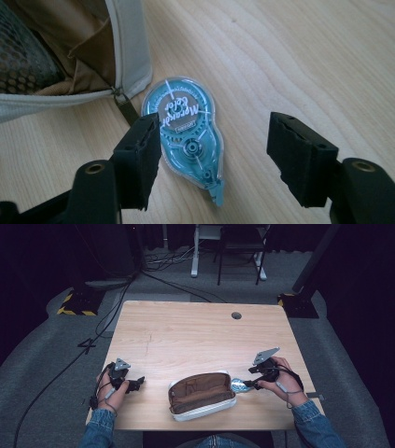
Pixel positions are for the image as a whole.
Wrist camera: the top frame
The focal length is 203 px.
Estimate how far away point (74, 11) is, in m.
0.172
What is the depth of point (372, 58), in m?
0.162
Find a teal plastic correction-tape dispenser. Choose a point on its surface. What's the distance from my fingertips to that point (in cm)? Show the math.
Where the fingertips would meet: pixel (213, 123), depth ~ 11.2 cm
Teal plastic correction-tape dispenser: pixel (186, 135), depth ~ 13.8 cm
Forward = object depth - fingertip depth = 13.8 - 11.2 = 2.6 cm
Right of the fingertips ~ -1.6 cm
Down from the fingertips ~ 1.0 cm
Total distance = sqrt(forward**2 + right**2 + down**2) = sqrt(2.6**2 + (-1.6)**2 + 1.0**2) = 3.2 cm
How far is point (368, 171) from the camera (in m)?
0.061
